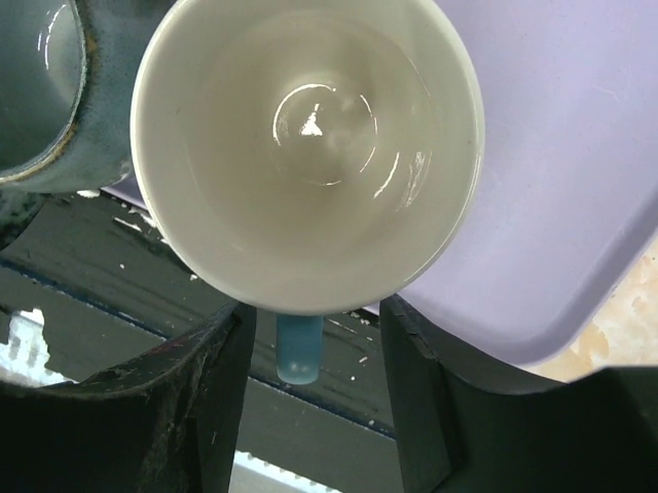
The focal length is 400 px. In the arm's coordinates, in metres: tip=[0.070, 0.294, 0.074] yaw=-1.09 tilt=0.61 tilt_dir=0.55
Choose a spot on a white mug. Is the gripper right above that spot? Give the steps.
White mug: at (306, 133)
Spot straight below the gripper: (318, 304)
Offset right in the image ≈ -0.007 m
Offset up in the image ≈ 0.061 m
Image right, in the arm's axes = (cos(yaw), sin(yaw)) = (cos(-1.09), sin(-1.09)) = (0.462, -0.887)
Image up, in the arm's axes = (-sin(yaw), cos(yaw)) = (0.887, 0.462)
Move = offset right × image right + offset up × image up = -0.007 × (0.462, -0.887) + 0.061 × (0.887, 0.462) = (0.051, 0.034) m
New position = tip + move = (0.070, 0.294) + (0.051, 0.034) = (0.121, 0.328) m
Distance to move = √(0.051² + 0.034²) = 0.061 m
Lined up (within 0.02 m)? 0.061 ≥ 0.02, so no
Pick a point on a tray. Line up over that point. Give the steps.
Tray: at (562, 216)
Spot straight below the gripper: (318, 304)
Offset right in the image ≈ 0.117 m
Offset up in the image ≈ 0.023 m
Image right, in the arm's axes = (cos(yaw), sin(yaw)) = (cos(-1.09), sin(-1.09)) = (0.462, -0.887)
Image up, in the arm's axes = (-sin(yaw), cos(yaw)) = (0.887, 0.462)
Move = offset right × image right + offset up × image up = 0.117 × (0.462, -0.887) + 0.023 × (0.887, 0.462) = (0.074, -0.093) m
New position = tip + move = (0.070, 0.294) + (0.074, -0.093) = (0.144, 0.201) m
Distance to move = √(0.074² + (-0.093)²) = 0.119 m
Lined up already (within 0.02 m)? 0.119 ≥ 0.02, so no
